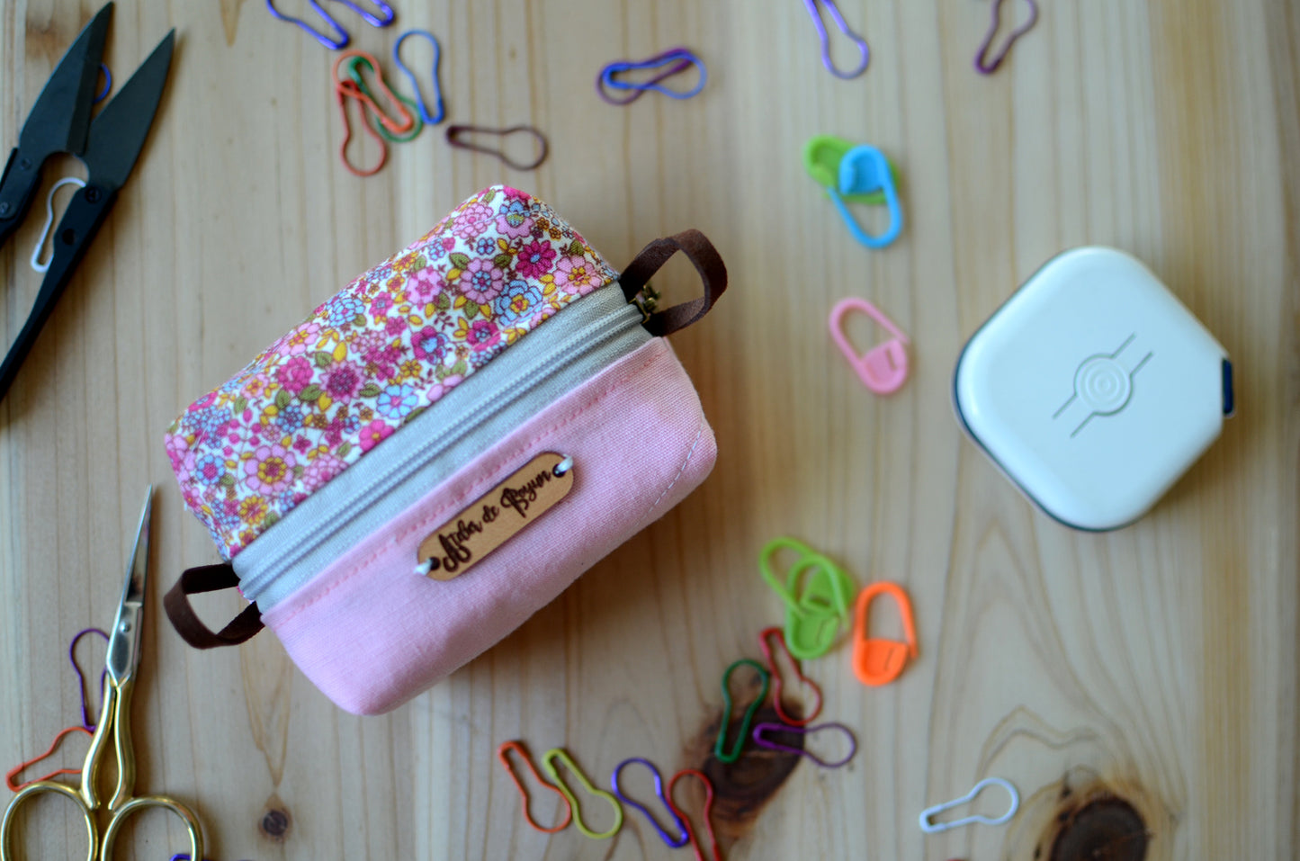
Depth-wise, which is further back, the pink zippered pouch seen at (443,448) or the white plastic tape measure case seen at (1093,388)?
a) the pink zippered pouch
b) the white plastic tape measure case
b
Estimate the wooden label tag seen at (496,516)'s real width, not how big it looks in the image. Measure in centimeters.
0.9cm
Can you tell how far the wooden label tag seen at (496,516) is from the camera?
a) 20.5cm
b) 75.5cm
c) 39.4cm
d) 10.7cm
a
